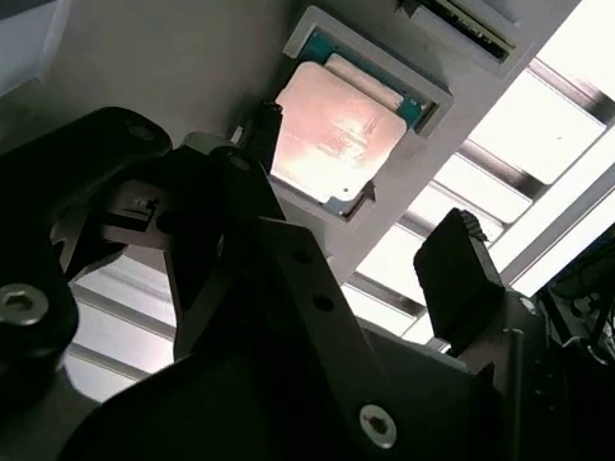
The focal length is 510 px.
**Question:** Let me know whether the spot at pixel x=230, y=283 is farther from the camera than 4 centimetres. Reply YES or NO.
**Answer:** YES.

**Question:** Let me know whether the spot at pixel x=101, y=111 is farther from the camera than 5.2 centimetres. Reply YES or NO.
**Answer:** YES.

**Question:** Let me know whether the spot at pixel x=586, y=235 is farther from the camera than 11 centimetres. Reply YES or NO.
**Answer:** YES.

